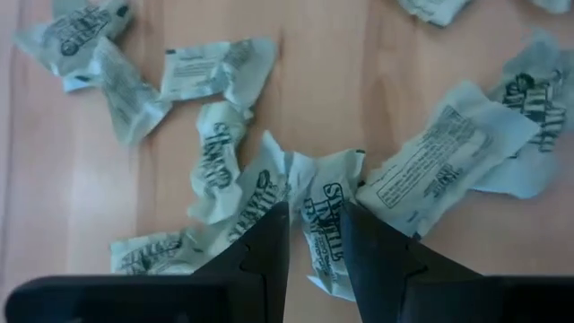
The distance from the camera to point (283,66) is 5.0 inches.
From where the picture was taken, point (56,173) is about 6.2 inches away.
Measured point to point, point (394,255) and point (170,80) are 4.8 inches apart.
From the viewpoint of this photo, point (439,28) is 4.3 inches away.
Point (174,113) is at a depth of 5.5 inches.
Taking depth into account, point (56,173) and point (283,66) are 5.4 inches apart.
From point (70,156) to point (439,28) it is 7.4 inches.
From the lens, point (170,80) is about 5.4 inches away.
